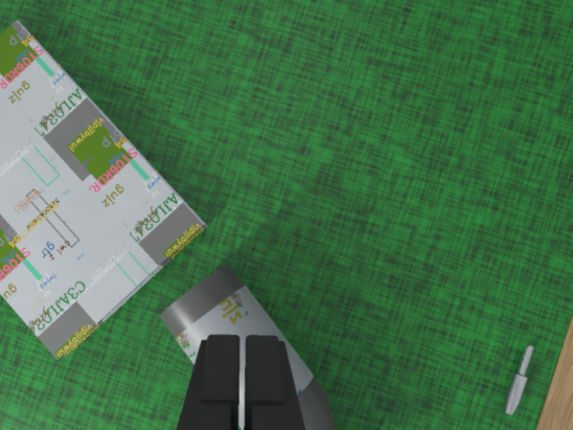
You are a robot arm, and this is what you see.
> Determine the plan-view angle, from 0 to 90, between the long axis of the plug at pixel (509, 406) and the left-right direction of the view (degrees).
71 deg
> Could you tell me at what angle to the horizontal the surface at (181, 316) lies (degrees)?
27 deg
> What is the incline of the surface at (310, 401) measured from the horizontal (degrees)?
42 deg
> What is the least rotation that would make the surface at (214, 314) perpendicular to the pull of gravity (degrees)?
10 deg
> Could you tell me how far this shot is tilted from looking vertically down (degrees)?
7 deg
